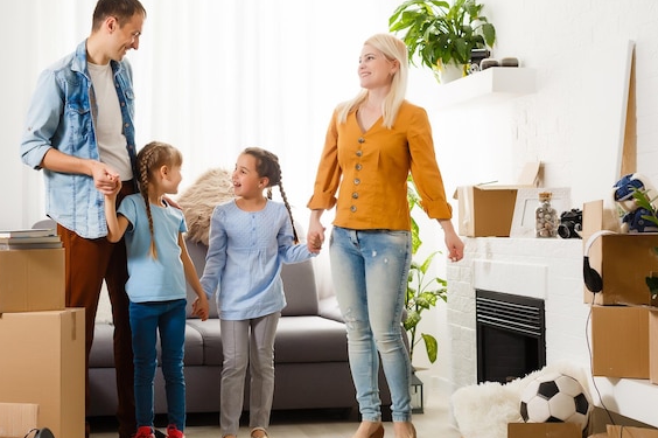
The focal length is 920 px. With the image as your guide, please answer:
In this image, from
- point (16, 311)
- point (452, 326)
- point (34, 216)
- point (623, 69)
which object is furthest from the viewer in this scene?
point (34, 216)

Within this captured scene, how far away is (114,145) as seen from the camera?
9.94 feet

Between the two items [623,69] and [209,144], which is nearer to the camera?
[623,69]

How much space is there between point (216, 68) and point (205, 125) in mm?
317

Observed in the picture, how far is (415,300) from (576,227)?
1.39 m

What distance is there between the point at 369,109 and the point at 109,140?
0.91m

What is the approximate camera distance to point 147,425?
3.11 metres

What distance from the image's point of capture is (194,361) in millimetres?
3723

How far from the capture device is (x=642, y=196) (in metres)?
2.61

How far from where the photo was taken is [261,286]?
332 centimetres

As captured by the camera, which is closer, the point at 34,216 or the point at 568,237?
the point at 568,237

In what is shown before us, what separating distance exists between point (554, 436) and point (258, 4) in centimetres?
304

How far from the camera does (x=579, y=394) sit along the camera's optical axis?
9.37 feet

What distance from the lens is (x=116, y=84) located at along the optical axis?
3.04 m

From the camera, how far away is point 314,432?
3606mm

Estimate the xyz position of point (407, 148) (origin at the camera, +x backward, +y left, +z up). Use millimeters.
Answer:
(-3201, -275, 245)

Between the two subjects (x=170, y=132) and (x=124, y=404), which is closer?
(x=124, y=404)

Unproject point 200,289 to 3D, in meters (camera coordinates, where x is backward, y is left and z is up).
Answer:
(-3.23, 0.46, -0.25)

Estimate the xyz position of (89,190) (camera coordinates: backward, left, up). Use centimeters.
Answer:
(-289, 76, 9)

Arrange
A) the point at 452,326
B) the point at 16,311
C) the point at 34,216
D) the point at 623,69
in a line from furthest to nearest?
the point at 34,216 > the point at 452,326 > the point at 623,69 > the point at 16,311

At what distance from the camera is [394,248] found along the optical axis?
3.13 m

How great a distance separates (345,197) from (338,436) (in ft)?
3.17

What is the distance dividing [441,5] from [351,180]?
147 cm
